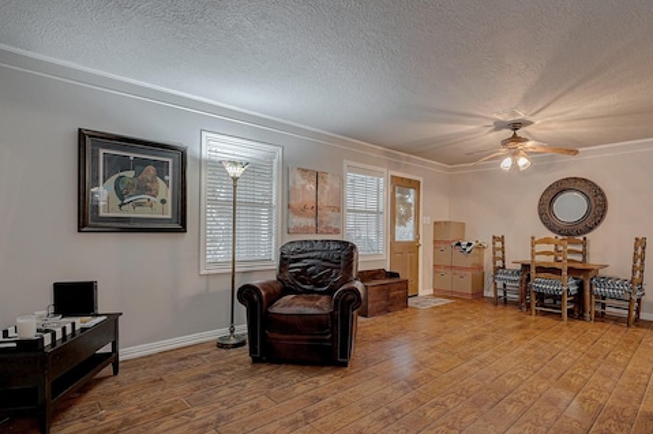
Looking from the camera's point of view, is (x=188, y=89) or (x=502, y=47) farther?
(x=188, y=89)

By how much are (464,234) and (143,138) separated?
515 centimetres

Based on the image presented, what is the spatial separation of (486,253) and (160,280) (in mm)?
5053

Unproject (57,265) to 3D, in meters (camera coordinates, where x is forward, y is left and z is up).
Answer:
(2.89, 2.06, -0.38)

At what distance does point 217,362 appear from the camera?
3.03 meters

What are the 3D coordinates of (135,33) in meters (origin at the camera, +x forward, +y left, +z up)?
(2.49, 1.24, 1.20)

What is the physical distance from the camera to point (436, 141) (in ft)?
16.0

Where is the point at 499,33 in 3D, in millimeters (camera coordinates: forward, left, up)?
(2215, -1107, 1159)

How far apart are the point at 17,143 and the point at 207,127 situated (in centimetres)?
146

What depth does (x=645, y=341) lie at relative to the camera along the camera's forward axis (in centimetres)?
339

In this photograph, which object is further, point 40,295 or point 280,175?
point 280,175

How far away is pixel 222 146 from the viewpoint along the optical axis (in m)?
3.84

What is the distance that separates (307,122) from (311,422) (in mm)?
3218

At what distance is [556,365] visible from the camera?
110 inches

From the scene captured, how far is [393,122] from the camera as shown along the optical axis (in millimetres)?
4133

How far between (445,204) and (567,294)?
2.70m

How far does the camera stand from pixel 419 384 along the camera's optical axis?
249 centimetres

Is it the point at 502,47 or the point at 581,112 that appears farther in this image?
the point at 581,112

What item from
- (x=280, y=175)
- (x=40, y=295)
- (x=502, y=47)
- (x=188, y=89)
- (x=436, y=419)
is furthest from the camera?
(x=280, y=175)

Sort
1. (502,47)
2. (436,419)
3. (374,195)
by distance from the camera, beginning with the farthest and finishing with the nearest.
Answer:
1. (374,195)
2. (502,47)
3. (436,419)

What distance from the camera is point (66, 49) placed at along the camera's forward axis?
2752mm

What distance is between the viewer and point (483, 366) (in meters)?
2.79

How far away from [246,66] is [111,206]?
1619 millimetres
